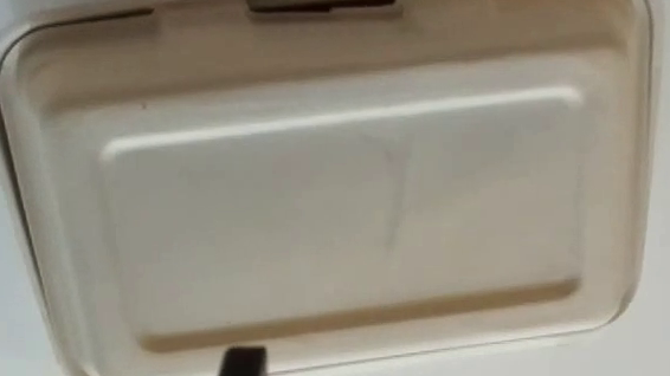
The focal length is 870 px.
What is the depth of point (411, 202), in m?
0.31
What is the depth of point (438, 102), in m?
0.29
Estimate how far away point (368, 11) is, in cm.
31.4
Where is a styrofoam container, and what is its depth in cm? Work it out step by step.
Pixel: (332, 161)
Endpoints: (20, 217), (647, 129)
Span in the image = √((647 − 20)² + (217 − 129)²) = 633 px
Real span ≈ 22.4 cm
Distance = focal length × real span ÷ span in the image = 870 × 22.4 ÷ 633 = 30.8 cm
